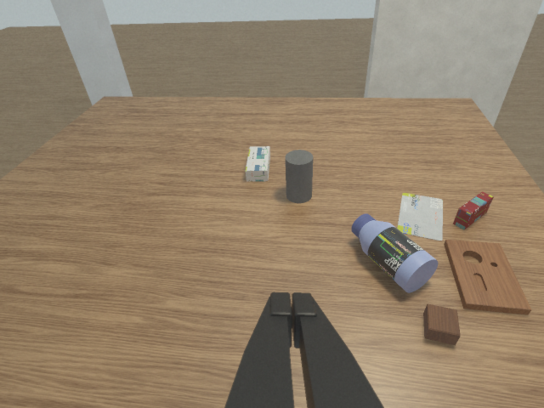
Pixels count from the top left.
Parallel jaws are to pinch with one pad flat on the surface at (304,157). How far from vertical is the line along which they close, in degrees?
Roughly 0°
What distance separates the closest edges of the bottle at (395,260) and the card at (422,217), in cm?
Roughly 3.1 centimetres
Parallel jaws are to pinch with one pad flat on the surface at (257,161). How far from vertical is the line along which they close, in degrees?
Roughly 0°
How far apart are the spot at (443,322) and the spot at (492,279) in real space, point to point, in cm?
Roughly 9.3 centimetres
